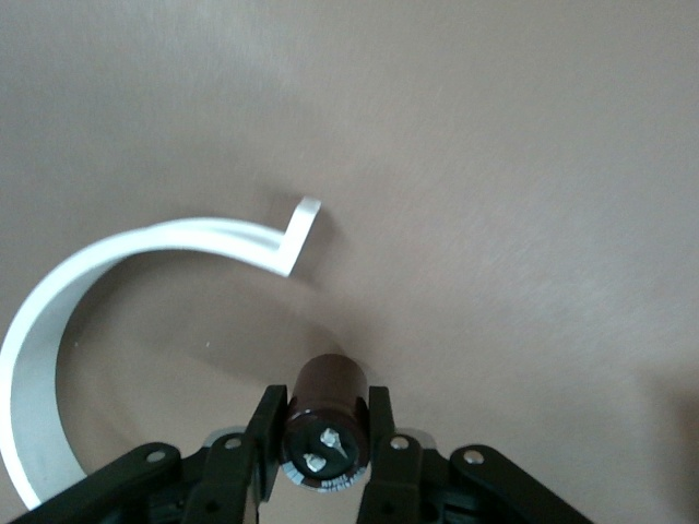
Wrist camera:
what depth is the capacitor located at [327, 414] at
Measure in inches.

5 in

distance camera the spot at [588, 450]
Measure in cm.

18 cm

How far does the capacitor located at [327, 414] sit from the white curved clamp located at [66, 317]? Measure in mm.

120 mm

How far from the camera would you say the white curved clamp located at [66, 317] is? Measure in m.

0.17 m

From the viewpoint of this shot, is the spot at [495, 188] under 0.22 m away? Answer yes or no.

Yes

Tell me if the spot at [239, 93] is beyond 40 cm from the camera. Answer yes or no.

No

